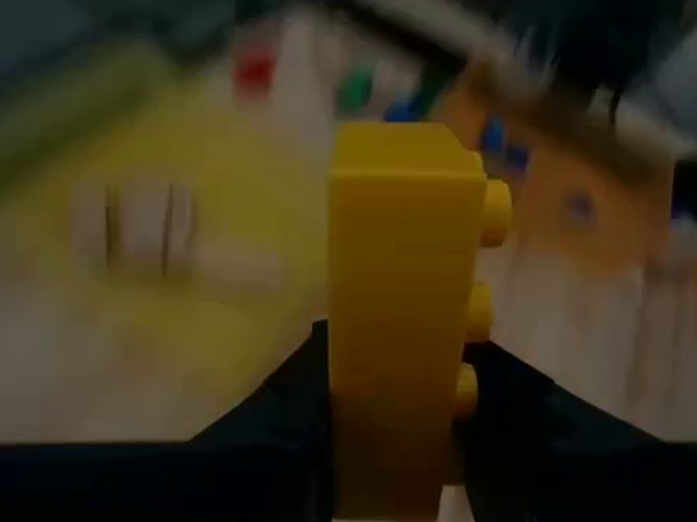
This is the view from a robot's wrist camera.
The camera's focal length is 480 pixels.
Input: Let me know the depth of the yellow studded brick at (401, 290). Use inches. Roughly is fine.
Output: 3
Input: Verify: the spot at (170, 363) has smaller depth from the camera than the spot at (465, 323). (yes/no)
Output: No.
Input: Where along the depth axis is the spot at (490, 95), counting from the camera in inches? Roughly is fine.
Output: 23
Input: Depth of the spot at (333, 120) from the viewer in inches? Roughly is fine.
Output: 21
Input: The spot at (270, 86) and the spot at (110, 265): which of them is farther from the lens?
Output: spot at (270, 86)
